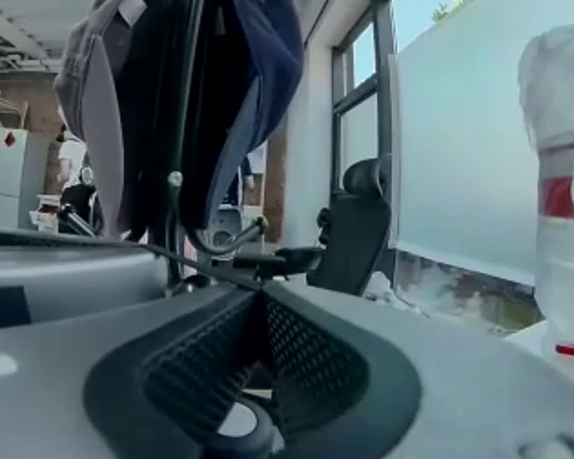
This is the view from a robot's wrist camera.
In this image, the depth of the spot at (327, 217) is roughly 2.33 meters.
The depth at the spot at (44, 197) is 2.45 meters.
Taking the spot at (478, 99) as the reference, the spot at (330, 197) is farther away by 1.53 meters.
Between the spot at (51, 71) and the spot at (487, 61), the one lying at greater depth is the spot at (51, 71).
By my estimate, the spot at (20, 172) is 2.27 meters from the camera.
